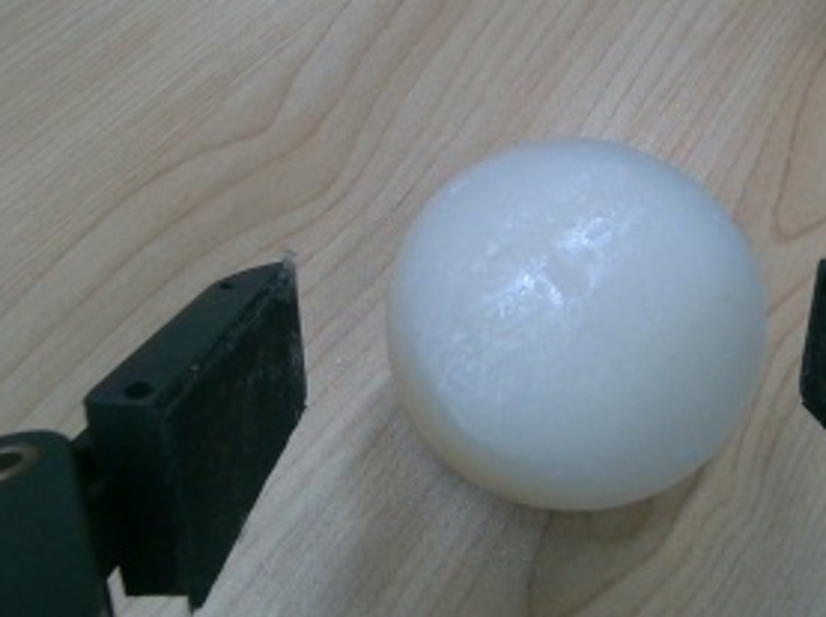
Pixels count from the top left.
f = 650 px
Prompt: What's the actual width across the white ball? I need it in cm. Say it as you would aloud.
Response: six centimetres

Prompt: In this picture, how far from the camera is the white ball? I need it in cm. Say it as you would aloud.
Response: ten centimetres

